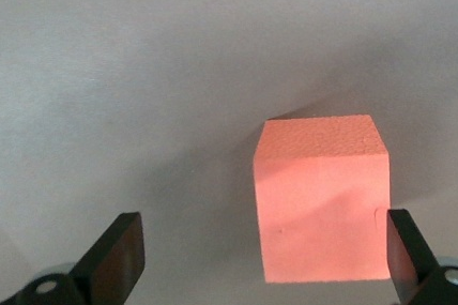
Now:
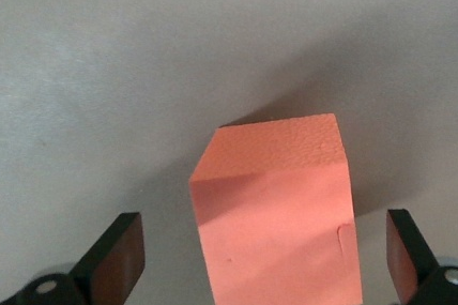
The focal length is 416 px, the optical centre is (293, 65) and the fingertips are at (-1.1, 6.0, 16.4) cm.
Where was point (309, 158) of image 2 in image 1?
[355, 149]
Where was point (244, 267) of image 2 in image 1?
[292, 238]
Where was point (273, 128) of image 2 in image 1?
[317, 124]
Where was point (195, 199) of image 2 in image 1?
[256, 176]
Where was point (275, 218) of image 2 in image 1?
[323, 198]
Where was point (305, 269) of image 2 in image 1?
[345, 243]
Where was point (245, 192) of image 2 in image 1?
[299, 173]
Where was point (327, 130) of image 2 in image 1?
[366, 127]
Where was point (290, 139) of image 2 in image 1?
[334, 133]
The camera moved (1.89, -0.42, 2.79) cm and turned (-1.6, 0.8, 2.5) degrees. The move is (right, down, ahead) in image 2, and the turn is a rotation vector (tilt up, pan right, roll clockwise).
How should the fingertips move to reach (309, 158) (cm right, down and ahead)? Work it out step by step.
In image 1: (355, 149)
Lens distortion: small
Corrected for the turn = (355, 149) rotated by (1.6, -0.8, -2.5) degrees = (352, 134)
Parallax in x = 352 - 309 = 43 px
Pixels from centre = 352 - 293 = 59 px
Depth = (focal length * move right - pixels from centre * move ahead) / parallax = (416 * 1.89 - 59 * 2.79) / 43 = (786.24 - 164.61) / 43 = 621.63 / 43 = 14.5 cm
Right of the camera = (x - centre x) * depth / focal length = (309 - 293) * 14.5 / 416 = 0.6 cm
Down from the camera = (y - centre y) * depth / focal length = (158 - 65) * 14.5 / 416 = 3.2 cm
Offset = (right, down, depth) - fingertips = (0.6, 3.2, 14.5) - (-1.1, 6.0, 16.4) = (1.7, -2.8, -1.9) cm
Between the fingers? no
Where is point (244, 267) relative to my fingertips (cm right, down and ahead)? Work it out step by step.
In image 1: (292, 238)
Lens distortion: small
Corrected for the turn = (292, 238) rotated by (1.6, -0.8, -2.5) degrees = (293, 225)
Parallax in x = 293 - 244 = 49 px
Pixels from centre = 293 - 293 = 0 px
Depth = (focal length * move right - pixels from centre * move ahead) / parallax = (416 * 1.89 - 0 * 2.79) / 49 = (786.24 - 0) / 49 = 786.24 / 49 = 16.0 cm
Right of the camera = (x - centre x) * depth / focal length = (244 - 293) * 16.0 / 416 = -1.9 cm
Down from the camera = (y - centre y) * depth / focal length = (267 - 65) * 16.0 / 416 = 7.8 cm
Offset = (right, down, depth) - fingertips = (-1.9, 7.8, 16.0) - (-1.1, 6.0, 16.4) = (-0.8, 1.8, -0.4) cm
Between the fingers? maybe
